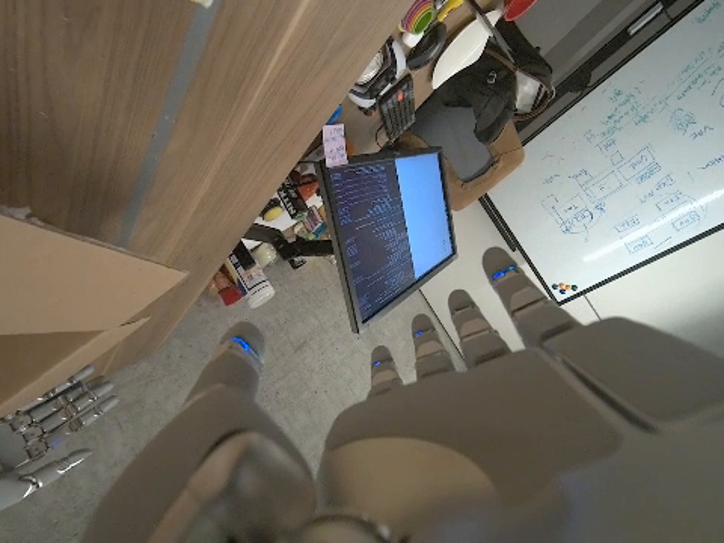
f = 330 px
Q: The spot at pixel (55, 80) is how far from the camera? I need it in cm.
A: The spot at pixel (55, 80) sits about 26.3 cm away.
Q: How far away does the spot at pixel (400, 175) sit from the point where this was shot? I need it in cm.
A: Around 98.6 cm.
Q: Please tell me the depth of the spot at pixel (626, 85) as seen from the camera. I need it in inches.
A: 60.4 in or so.
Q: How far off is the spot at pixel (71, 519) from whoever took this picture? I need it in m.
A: Depth: 0.797 m.
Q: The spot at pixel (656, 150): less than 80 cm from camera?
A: No
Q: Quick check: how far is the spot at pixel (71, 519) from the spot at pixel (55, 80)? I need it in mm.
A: Straight line: 1010 mm.
